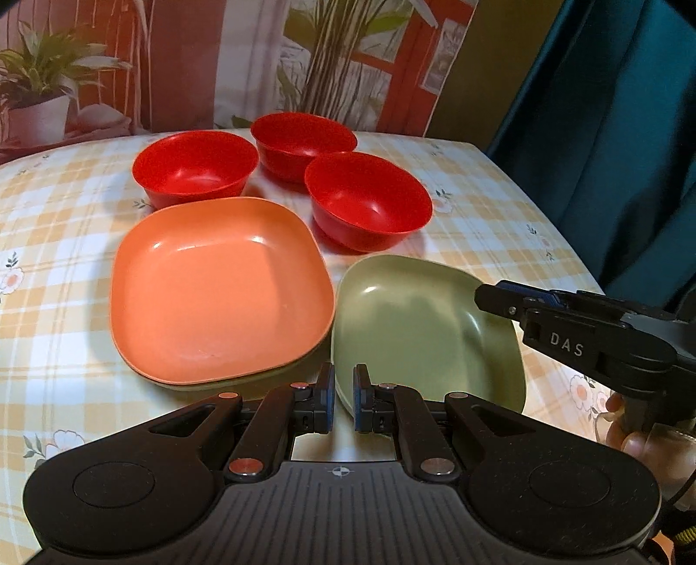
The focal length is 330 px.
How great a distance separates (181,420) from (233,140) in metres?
0.267

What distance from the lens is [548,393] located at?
0.224 m

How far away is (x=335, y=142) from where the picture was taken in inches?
12.94

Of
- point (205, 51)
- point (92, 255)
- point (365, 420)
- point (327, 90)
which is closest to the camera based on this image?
point (365, 420)

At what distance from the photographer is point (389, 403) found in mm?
101

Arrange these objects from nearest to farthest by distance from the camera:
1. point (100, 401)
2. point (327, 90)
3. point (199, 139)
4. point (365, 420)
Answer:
1. point (365, 420)
2. point (100, 401)
3. point (199, 139)
4. point (327, 90)

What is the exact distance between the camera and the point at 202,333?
19.0 cm

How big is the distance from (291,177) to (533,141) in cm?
49.7

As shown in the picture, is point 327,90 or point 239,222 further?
point 327,90

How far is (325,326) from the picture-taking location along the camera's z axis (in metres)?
0.185

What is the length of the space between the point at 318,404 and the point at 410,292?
0.153m

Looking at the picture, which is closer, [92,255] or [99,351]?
[99,351]

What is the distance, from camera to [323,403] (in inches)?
3.90

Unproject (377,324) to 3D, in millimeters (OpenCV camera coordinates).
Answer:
(24, 22, 213)

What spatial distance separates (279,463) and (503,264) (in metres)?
0.320

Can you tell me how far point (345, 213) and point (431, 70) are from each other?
0.363 metres

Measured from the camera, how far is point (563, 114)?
41.6 cm

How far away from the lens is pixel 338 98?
0.448 m

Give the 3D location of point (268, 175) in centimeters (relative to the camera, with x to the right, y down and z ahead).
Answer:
(-7.4, -11.9, 31.2)

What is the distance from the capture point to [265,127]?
312 mm

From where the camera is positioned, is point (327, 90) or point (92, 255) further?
point (327, 90)

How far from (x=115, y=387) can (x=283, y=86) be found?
45.3cm

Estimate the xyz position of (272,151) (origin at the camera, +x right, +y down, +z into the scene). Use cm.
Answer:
(-6.1, -12.7, 26.9)
